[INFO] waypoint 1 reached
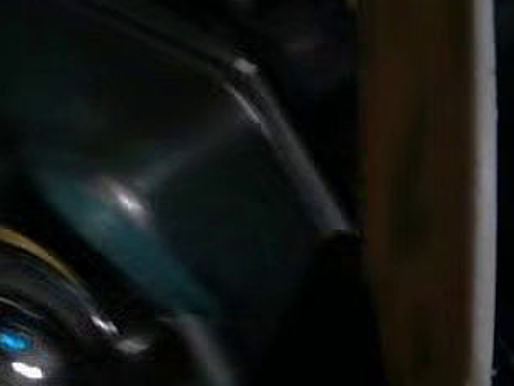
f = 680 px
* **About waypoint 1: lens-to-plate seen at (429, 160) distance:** 67 mm
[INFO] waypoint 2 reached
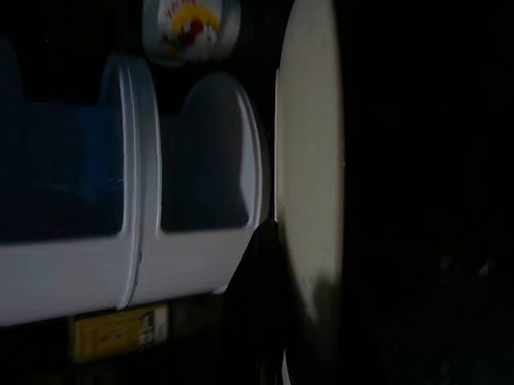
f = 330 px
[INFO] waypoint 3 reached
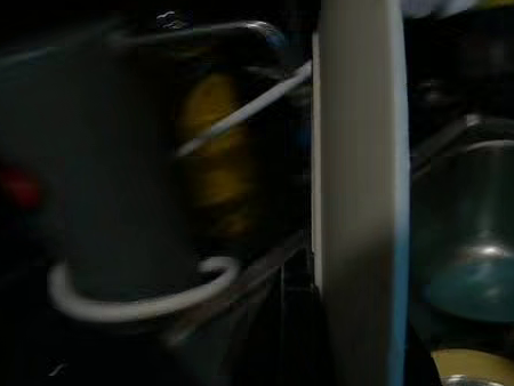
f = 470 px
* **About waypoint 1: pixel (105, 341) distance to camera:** 484 mm
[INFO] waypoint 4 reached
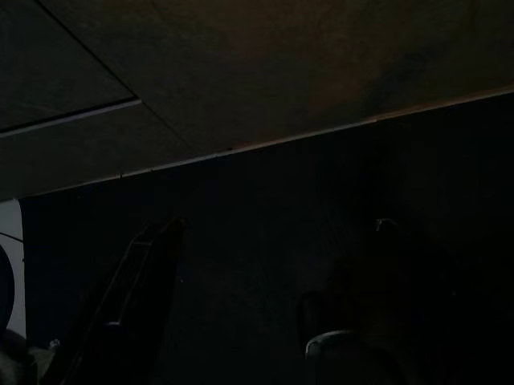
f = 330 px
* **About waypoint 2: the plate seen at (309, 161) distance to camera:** 72 mm
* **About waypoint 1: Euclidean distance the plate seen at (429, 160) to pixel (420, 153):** 3 mm
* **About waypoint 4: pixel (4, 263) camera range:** 766 mm
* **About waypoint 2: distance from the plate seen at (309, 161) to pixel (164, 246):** 207 mm
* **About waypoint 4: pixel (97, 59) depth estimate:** 330 mm
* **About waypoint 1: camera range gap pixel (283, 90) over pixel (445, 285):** 672 mm
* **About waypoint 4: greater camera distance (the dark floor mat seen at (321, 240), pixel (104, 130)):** The dark floor mat seen at (321, 240)
